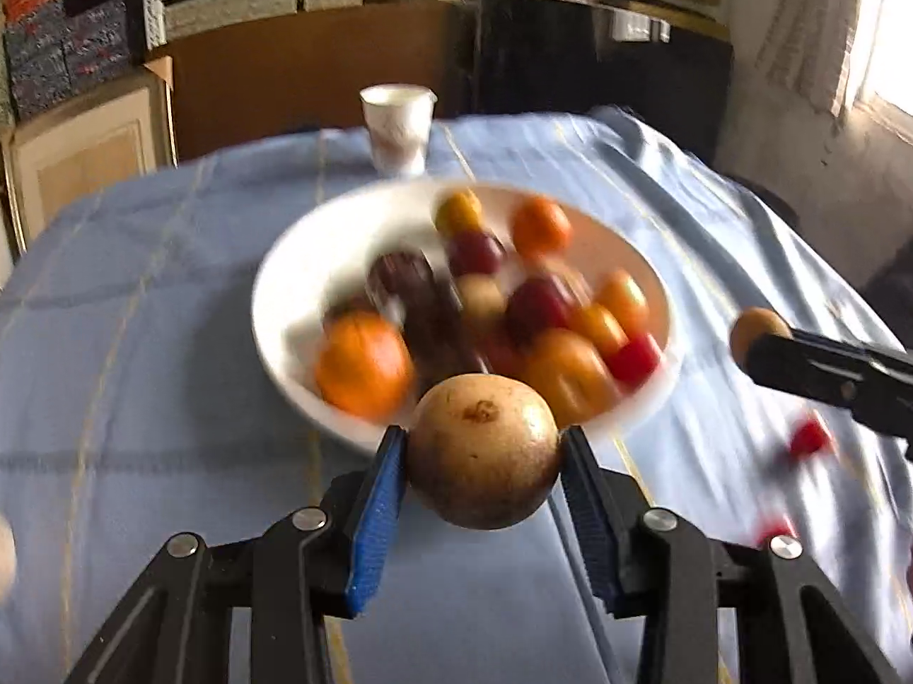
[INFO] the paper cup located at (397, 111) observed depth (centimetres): 37
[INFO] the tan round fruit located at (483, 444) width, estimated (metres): 0.04
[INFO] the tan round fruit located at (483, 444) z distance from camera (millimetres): 109
